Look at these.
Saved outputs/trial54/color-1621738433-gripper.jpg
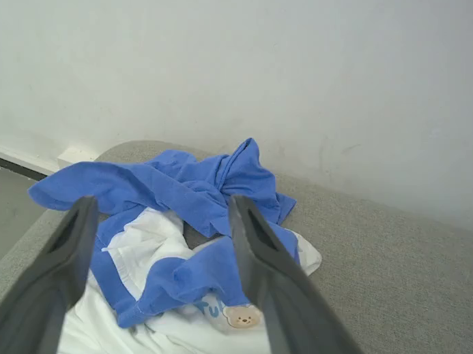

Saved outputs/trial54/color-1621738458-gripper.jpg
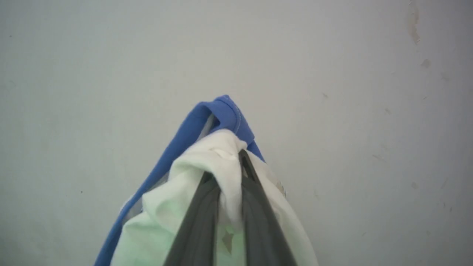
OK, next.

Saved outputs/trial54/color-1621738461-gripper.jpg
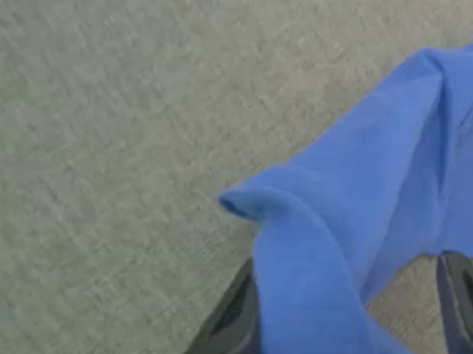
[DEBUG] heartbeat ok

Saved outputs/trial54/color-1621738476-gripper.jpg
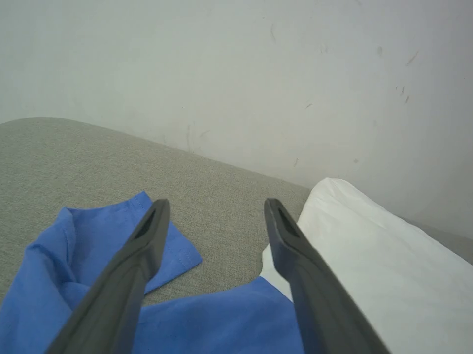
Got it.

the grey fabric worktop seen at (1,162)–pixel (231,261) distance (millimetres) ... 302
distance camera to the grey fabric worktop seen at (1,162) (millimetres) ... 276
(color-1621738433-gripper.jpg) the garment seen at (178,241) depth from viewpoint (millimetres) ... 315
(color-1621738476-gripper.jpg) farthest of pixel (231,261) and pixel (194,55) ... pixel (194,55)
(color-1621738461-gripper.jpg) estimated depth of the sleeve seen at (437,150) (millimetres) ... 181
